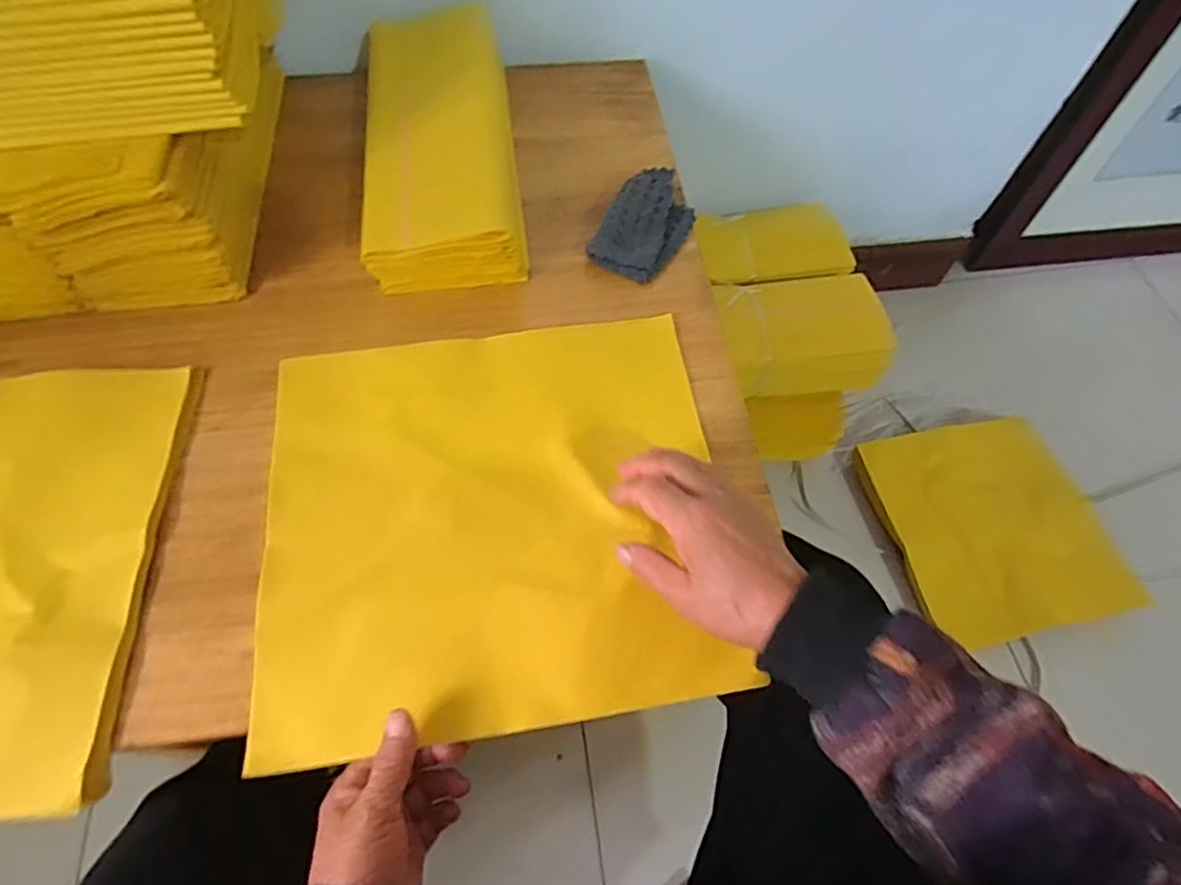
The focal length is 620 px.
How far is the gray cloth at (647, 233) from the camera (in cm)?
56.8
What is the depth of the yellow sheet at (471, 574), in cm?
44.1
